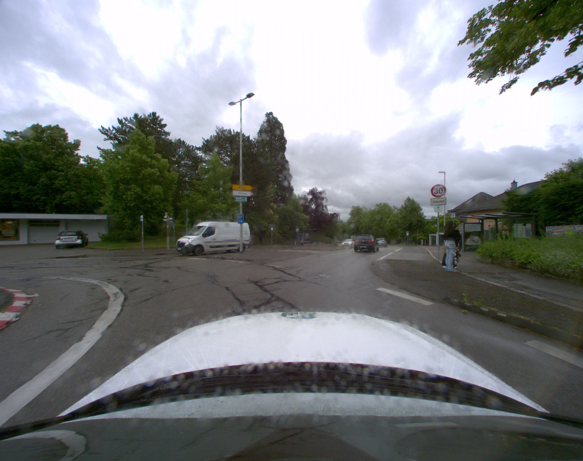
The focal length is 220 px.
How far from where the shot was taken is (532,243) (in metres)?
7.02

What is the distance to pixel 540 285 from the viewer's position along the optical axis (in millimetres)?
5190

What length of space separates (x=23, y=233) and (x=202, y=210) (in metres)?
17.6

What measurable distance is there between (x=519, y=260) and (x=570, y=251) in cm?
143

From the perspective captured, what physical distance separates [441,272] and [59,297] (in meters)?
10.5

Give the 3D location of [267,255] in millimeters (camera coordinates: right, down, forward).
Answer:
(-1734, 1604, 13481)

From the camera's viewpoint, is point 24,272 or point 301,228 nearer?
point 24,272

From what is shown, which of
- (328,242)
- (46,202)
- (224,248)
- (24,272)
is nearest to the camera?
(24,272)

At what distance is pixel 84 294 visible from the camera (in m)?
5.43

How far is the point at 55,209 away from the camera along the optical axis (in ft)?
108

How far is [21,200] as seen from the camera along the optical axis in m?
33.5

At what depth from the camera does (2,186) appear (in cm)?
3072

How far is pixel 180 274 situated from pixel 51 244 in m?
24.4

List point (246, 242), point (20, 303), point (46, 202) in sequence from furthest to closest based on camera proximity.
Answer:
point (46, 202) → point (246, 242) → point (20, 303)

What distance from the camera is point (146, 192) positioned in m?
19.6

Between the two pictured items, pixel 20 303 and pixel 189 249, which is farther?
pixel 189 249

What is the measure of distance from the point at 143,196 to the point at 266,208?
50.8 feet

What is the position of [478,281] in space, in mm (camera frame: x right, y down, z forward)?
(4937, 1376, 5873)

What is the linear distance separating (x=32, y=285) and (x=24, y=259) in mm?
12046

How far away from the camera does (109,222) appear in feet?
88.0

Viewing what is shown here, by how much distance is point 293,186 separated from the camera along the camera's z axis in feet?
157

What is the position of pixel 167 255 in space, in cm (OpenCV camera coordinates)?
(-906, 185, 1544)

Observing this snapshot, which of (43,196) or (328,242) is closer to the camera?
(43,196)
